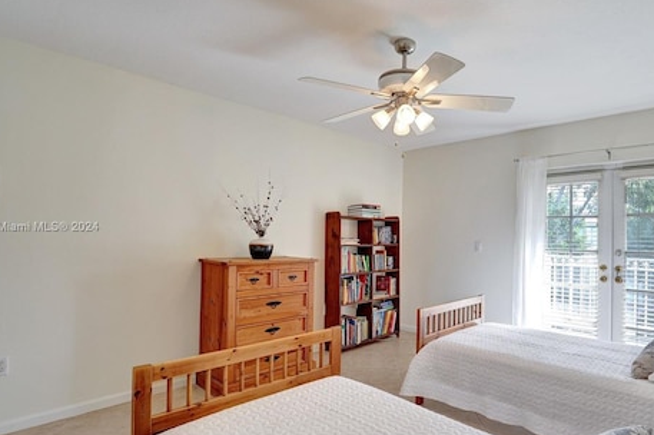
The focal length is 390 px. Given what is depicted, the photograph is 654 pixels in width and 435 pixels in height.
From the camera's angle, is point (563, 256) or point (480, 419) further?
point (563, 256)

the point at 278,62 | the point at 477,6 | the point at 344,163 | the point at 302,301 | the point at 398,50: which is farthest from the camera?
the point at 344,163

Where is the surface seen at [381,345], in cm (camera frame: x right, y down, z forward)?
(64, 146, 433)

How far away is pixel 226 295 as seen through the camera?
303 cm

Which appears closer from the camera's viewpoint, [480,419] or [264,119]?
[480,419]

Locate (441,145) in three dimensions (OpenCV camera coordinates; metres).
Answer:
(1.45, -0.90, 4.70)

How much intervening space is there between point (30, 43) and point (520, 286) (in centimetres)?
436

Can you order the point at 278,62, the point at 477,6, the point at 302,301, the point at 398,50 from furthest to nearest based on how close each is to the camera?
1. the point at 302,301
2. the point at 278,62
3. the point at 398,50
4. the point at 477,6

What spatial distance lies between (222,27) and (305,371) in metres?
2.01

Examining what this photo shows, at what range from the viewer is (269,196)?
3883 mm

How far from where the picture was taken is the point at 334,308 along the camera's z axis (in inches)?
163

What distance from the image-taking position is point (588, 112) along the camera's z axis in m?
3.32

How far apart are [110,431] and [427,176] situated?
13.0 ft

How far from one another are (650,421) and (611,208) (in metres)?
2.23

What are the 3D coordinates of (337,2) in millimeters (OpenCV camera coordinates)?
(62, -1059, 1942)

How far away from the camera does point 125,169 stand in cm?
310

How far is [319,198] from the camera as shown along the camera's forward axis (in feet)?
14.1

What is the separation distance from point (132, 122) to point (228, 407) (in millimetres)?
2282

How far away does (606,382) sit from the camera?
6.27 ft

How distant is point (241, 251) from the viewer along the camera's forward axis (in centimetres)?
368

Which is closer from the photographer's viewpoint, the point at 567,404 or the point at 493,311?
the point at 567,404

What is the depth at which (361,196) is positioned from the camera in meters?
4.68

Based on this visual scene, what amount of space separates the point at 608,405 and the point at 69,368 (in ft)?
11.0
